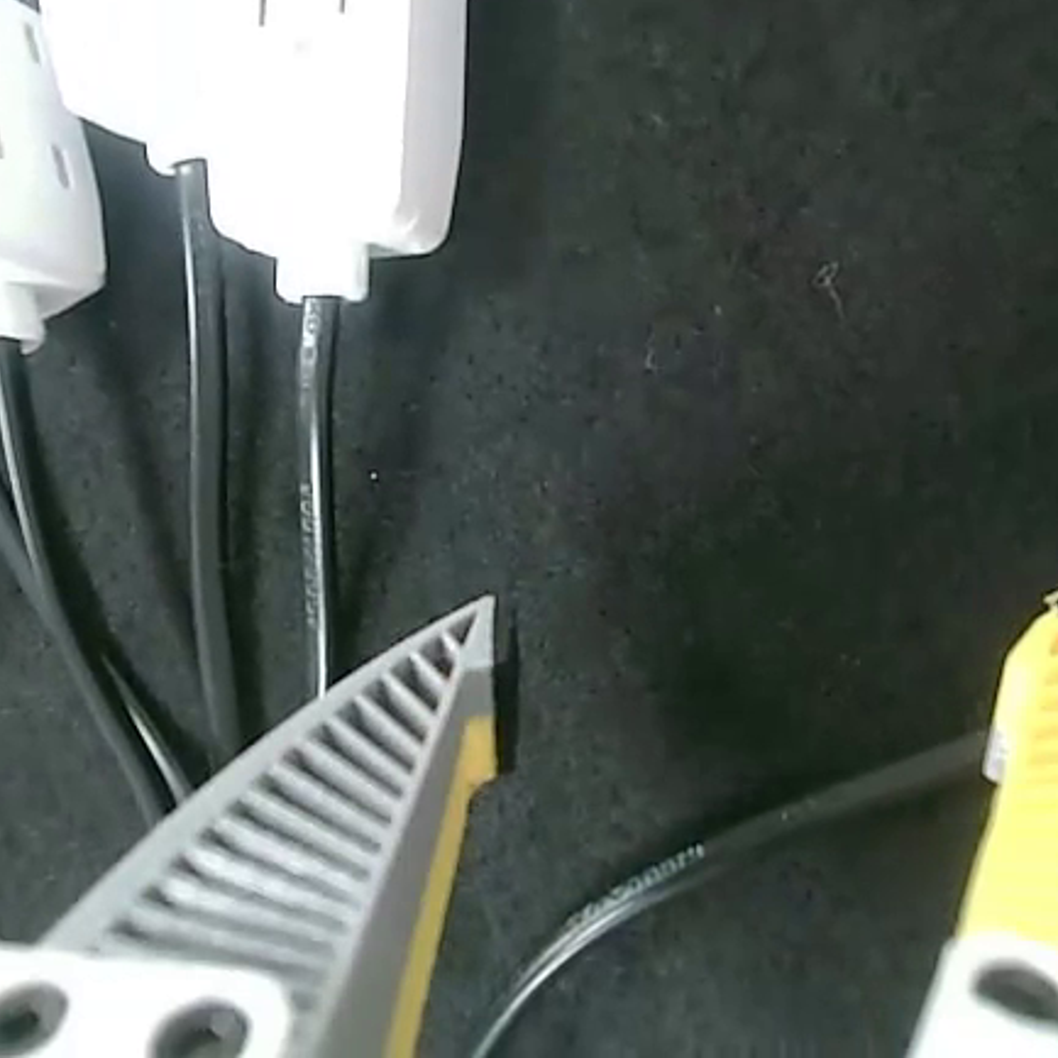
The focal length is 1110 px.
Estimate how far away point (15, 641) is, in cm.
18.0
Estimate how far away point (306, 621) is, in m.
0.160
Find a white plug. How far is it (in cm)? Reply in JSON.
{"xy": [269, 32], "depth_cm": 14.5}
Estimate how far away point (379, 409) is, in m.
0.159
